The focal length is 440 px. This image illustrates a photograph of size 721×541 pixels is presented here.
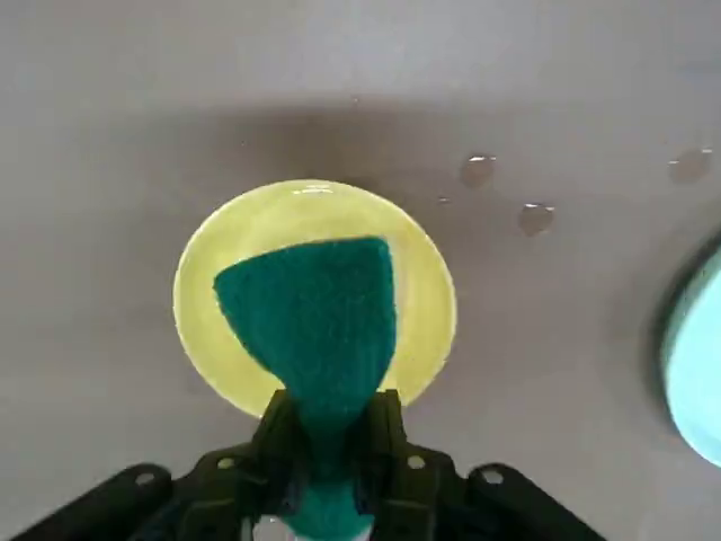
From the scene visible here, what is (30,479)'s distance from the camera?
0.287 m

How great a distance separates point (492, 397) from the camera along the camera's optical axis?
0.258 meters

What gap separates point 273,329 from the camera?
0.123 metres

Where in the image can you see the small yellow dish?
(424, 299)

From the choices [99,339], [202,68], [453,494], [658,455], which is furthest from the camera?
[658,455]

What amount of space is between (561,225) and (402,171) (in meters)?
0.085

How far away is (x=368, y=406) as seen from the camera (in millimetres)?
128

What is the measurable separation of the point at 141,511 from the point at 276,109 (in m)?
0.167

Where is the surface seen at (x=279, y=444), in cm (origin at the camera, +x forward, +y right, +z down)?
(11.1, -2.1, 4.3)

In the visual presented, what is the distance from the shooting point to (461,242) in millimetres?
223

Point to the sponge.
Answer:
(313,321)

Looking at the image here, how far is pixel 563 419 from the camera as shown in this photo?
0.265 meters

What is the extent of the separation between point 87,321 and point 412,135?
0.203 metres

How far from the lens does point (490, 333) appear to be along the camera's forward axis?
242 millimetres

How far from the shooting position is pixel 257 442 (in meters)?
0.111

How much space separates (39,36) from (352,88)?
0.137 meters

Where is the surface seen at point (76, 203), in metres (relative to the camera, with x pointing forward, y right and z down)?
(0.216, -0.144, -0.036)

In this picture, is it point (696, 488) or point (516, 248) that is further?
point (696, 488)

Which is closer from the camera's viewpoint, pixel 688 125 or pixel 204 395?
pixel 688 125
